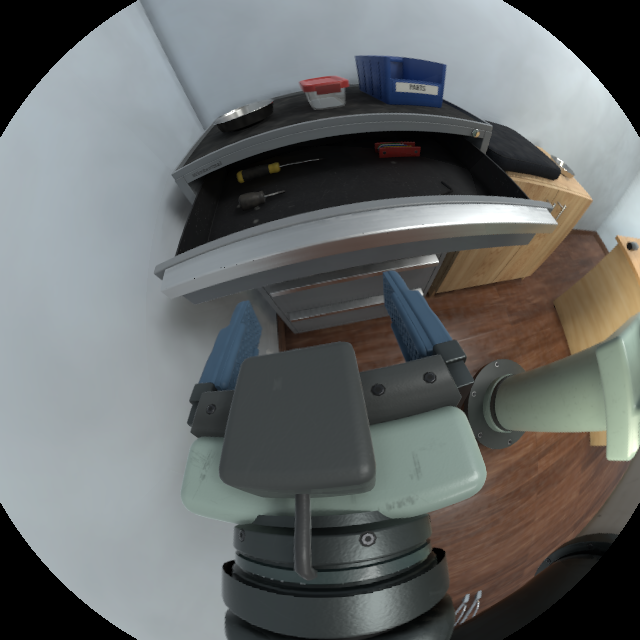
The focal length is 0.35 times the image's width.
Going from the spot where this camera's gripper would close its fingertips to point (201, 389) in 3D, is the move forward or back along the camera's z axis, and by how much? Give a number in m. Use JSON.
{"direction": "back", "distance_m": 0.066}

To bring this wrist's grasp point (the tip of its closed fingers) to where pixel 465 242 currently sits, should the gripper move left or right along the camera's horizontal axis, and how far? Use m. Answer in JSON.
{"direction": "right", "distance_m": 0.224}

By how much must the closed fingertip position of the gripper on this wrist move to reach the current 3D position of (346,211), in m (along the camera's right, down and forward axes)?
(0.030, -0.103, 0.060)

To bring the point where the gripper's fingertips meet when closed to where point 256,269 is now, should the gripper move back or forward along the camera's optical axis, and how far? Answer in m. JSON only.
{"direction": "forward", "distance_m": 0.074}

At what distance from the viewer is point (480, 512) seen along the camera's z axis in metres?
0.629

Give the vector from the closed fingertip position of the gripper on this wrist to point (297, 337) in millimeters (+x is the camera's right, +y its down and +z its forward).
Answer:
(-118, 106, 1018)

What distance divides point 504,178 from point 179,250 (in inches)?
23.74

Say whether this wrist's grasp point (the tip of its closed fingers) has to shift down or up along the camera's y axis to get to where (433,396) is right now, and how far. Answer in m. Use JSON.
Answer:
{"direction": "down", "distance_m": 0.037}

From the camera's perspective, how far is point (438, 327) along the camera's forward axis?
0.093 meters

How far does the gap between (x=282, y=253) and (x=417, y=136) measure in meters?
0.595

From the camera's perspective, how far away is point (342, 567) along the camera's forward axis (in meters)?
0.025

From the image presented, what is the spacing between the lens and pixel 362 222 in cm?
21.1

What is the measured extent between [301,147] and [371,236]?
466 mm

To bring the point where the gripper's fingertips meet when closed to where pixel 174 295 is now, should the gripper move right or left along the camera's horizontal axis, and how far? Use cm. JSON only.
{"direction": "left", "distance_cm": 18.7}

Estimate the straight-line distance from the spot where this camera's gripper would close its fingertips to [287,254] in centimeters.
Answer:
8.7

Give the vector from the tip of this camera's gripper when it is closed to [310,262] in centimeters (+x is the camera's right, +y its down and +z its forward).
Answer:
(-1.1, -6.3, 13.1)

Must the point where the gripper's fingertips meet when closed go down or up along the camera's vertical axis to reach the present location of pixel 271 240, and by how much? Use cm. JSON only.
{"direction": "up", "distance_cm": 7.1}

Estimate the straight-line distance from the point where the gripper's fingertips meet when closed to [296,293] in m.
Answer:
0.658

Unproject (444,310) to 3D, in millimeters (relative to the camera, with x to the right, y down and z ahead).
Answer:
(687, -52, 1092)

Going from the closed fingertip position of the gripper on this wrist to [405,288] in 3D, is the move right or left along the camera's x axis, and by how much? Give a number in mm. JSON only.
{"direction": "right", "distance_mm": 52}
